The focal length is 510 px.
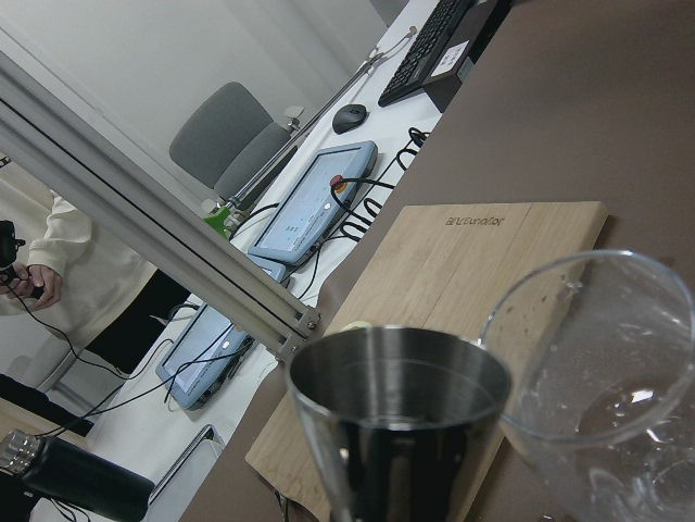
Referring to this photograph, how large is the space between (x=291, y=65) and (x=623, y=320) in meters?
2.822

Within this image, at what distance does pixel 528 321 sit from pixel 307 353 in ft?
0.280

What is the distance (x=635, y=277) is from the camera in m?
0.152

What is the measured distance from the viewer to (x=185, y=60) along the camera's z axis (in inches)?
95.34

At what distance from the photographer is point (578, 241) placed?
1.310 ft

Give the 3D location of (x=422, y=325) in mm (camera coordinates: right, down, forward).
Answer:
(67, 55, 454)

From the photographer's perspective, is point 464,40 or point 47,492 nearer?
point 47,492

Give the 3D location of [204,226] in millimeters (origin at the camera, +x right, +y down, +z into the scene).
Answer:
(-143, -37, 503)

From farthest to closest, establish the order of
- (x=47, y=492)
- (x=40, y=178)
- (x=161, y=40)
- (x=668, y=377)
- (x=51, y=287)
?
(x=161, y=40)
(x=51, y=287)
(x=47, y=492)
(x=40, y=178)
(x=668, y=377)

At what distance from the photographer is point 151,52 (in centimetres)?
233.0

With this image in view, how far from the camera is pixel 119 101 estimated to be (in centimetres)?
226.1

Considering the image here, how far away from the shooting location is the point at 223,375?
34.12 inches

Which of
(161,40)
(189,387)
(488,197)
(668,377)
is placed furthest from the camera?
(161,40)

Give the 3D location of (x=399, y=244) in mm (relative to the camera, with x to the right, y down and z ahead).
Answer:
(56, -22, 558)

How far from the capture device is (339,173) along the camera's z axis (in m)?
1.013

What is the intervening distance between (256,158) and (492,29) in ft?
4.732

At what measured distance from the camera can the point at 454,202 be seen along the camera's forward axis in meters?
0.569

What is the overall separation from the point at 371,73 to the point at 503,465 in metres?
1.208

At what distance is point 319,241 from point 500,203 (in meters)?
0.481

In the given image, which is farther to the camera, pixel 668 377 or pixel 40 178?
pixel 40 178

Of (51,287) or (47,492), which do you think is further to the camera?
(51,287)

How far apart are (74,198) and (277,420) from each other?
27.9 cm

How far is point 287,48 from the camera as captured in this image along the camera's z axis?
8.735 feet
